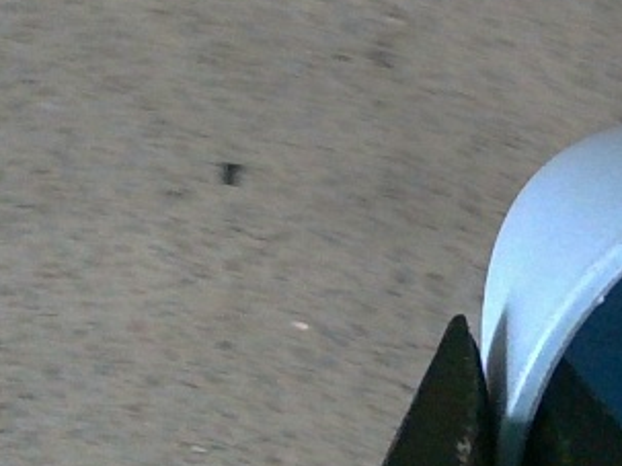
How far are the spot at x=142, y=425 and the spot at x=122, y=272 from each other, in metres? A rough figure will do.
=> 0.05m.
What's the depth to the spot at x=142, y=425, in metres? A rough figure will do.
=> 0.26m.
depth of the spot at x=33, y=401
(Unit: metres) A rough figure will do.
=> 0.27m.
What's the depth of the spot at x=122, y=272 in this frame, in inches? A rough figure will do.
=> 11in.
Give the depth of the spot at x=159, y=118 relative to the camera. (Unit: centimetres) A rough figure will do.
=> 28cm.
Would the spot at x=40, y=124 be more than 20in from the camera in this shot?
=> No.
